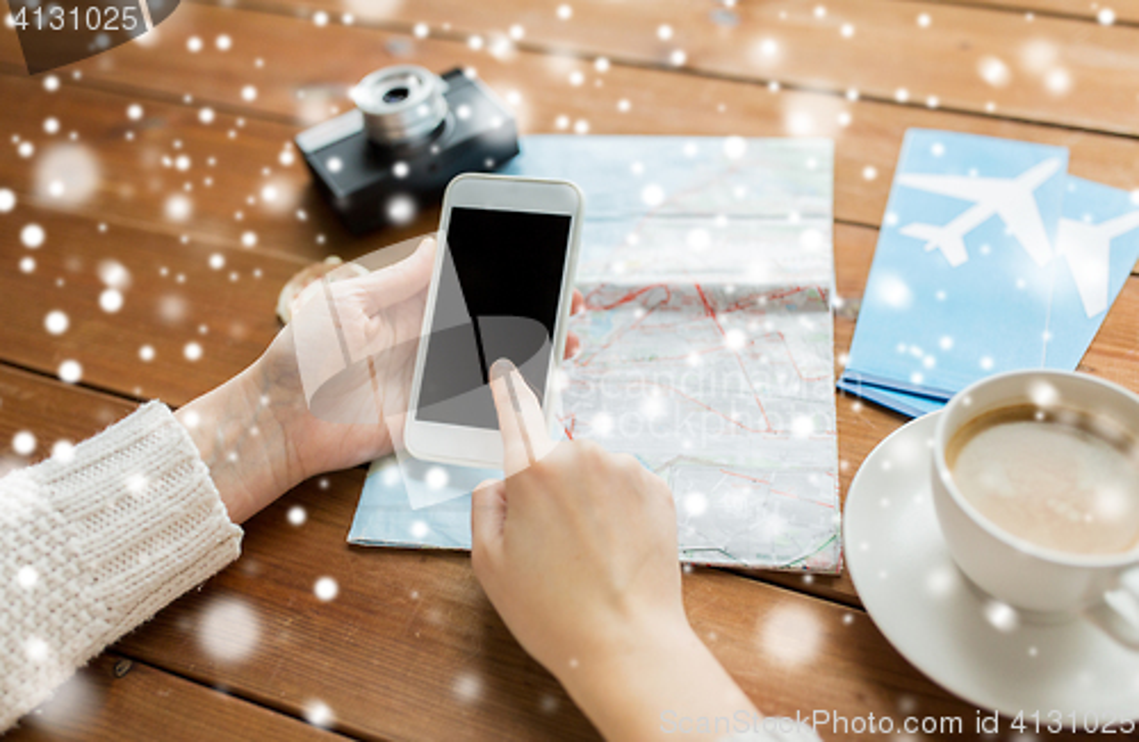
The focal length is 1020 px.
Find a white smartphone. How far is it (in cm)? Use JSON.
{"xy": [490, 310], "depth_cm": 47.2}
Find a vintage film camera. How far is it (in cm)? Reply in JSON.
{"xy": [406, 144], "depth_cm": 53.5}
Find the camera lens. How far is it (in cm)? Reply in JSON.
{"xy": [402, 103], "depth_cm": 52.8}
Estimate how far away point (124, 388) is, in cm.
50.2
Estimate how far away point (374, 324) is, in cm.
50.0
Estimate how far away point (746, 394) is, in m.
0.470
